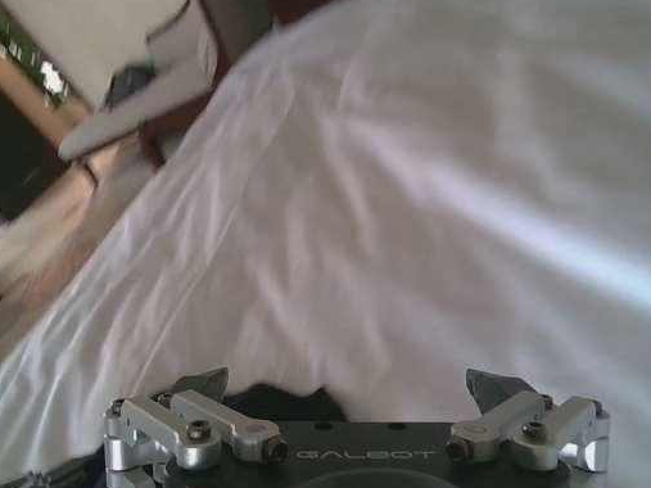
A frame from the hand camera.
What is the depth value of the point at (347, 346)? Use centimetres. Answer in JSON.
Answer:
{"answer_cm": 44}
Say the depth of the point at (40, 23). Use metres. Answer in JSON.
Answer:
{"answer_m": 3.84}
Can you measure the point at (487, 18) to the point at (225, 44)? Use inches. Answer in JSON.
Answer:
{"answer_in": 91}
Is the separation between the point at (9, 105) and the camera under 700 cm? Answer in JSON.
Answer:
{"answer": true}
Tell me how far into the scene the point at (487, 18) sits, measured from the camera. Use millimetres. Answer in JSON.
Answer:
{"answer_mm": 797}
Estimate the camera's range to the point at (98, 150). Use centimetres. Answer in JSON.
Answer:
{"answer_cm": 360}
